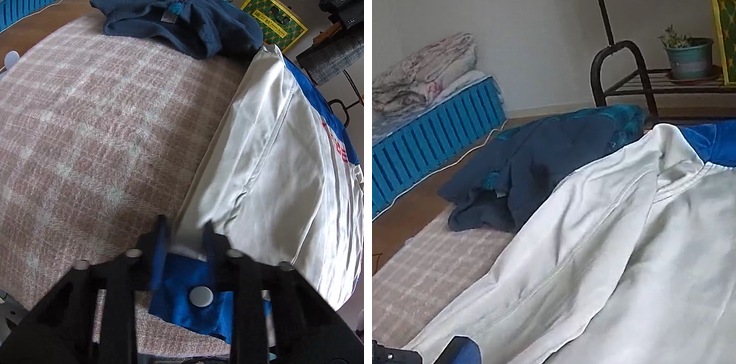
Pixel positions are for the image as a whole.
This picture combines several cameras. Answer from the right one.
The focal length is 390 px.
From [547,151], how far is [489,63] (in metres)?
1.82

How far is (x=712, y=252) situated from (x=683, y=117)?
3.915 ft

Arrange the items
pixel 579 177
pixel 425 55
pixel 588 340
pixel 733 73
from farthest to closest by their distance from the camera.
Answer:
pixel 425 55
pixel 733 73
pixel 579 177
pixel 588 340

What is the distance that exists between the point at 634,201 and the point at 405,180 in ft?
5.49

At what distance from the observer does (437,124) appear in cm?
201.2

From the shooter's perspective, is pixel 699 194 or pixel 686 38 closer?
pixel 699 194

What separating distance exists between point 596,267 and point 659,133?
22.2 centimetres

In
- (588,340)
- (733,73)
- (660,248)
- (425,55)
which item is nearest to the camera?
(588,340)

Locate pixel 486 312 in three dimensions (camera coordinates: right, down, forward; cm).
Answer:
(-7.3, 13.3, 38.6)

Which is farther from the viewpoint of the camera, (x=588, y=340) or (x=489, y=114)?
(x=489, y=114)

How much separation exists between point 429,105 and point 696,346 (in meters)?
2.00

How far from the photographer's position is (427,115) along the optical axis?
6.439 feet

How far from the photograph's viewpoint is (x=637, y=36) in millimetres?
1483

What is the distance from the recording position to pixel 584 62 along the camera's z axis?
182.1cm

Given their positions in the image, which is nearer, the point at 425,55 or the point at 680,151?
the point at 680,151

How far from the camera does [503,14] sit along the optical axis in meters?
1.94

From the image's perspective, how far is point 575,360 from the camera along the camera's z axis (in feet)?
0.94

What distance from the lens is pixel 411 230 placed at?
146.0 centimetres

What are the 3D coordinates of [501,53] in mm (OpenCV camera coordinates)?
(-312, -722, 2106)

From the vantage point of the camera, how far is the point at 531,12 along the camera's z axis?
183.2 centimetres

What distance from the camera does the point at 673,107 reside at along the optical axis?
1.52m

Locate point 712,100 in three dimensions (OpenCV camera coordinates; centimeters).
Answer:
(60.5, -33.5, 141.4)

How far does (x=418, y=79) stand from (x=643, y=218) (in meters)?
1.82
